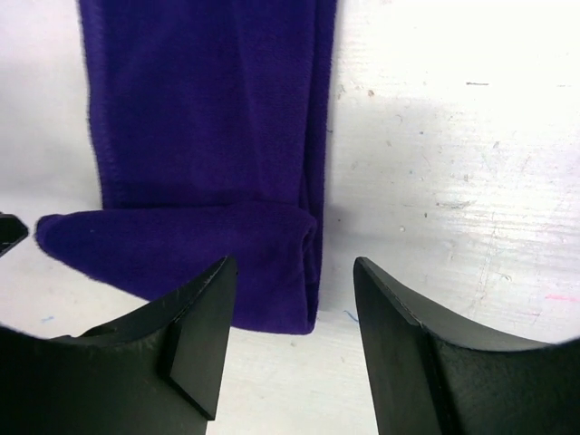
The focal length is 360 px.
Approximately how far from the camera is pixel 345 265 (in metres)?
0.209

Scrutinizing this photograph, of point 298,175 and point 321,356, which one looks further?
point 321,356

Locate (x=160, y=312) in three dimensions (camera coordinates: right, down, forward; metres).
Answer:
(-0.034, 0.022, 0.087)

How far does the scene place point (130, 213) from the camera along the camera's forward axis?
210mm

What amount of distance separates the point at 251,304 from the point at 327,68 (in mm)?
133

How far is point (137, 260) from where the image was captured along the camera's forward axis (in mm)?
207

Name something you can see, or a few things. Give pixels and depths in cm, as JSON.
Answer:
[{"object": "towel", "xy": [208, 117], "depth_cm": 20.0}]

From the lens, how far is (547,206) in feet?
0.557

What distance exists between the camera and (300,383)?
246 mm

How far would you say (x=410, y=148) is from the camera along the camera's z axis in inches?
7.04

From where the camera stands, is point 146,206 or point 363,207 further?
point 146,206

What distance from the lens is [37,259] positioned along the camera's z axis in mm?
280

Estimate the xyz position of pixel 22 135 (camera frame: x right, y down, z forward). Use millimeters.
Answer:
(-193, -61, 246)

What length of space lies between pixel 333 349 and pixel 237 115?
155 mm

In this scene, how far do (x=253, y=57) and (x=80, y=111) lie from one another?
128 mm

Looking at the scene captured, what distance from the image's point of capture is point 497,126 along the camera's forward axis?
0.165 metres

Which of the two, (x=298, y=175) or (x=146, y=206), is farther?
(x=146, y=206)

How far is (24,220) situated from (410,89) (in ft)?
0.950
